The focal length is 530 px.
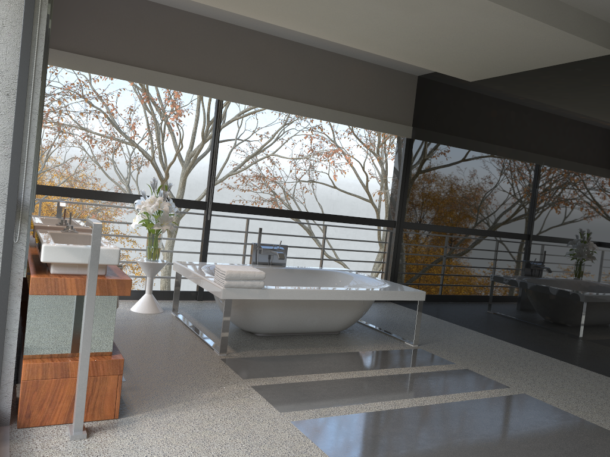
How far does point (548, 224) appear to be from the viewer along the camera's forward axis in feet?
16.6

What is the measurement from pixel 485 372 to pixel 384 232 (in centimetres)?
1808

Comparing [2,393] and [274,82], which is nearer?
[2,393]

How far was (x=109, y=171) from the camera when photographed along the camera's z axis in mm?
6741

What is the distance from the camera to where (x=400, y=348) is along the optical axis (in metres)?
4.65

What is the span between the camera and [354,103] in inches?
255

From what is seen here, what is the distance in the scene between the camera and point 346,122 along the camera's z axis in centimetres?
642

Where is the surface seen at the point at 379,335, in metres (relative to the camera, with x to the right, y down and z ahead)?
(0.71, 1.08, 5.04)

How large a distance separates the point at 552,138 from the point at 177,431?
4339mm

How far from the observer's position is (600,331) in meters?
4.55

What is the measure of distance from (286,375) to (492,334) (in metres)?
2.86

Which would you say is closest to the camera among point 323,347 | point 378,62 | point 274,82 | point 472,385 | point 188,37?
point 472,385

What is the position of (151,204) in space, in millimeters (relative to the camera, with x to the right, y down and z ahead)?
(-1413, -168, 4866)

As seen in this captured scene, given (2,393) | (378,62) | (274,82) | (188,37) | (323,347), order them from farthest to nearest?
(378,62) → (274,82) → (188,37) → (323,347) → (2,393)

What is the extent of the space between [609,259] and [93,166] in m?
5.80

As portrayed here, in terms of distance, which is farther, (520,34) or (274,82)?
(274,82)

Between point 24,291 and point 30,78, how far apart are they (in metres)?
1.79

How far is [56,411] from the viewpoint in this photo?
2503mm

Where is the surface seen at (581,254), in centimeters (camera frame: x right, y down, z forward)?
(249, 29, 475)

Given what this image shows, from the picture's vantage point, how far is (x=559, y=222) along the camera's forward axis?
16.3ft

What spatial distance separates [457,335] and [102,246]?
3.94 meters

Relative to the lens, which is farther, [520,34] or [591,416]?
[520,34]

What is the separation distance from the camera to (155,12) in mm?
5251
